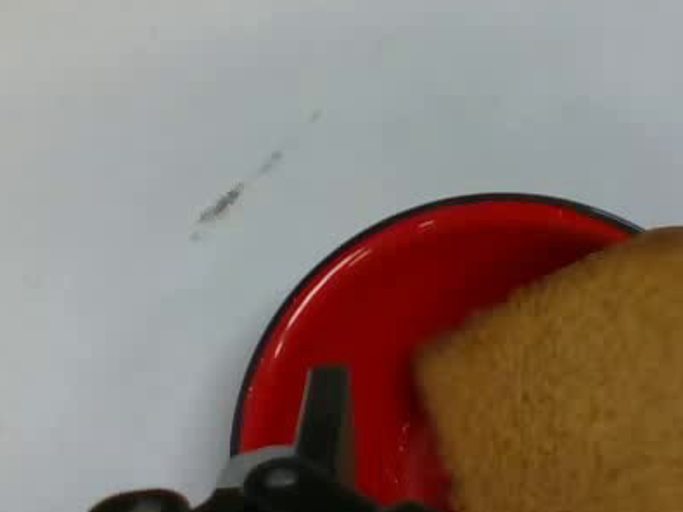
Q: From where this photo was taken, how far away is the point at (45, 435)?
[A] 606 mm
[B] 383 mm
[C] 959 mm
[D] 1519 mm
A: [B] 383 mm
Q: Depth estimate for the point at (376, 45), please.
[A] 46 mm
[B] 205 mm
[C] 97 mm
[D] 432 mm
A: [D] 432 mm
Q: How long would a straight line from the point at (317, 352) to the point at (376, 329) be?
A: 23 mm
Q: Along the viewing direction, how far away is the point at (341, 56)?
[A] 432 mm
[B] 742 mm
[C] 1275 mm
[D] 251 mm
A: [A] 432 mm
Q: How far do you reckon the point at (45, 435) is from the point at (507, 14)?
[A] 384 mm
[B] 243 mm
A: [B] 243 mm
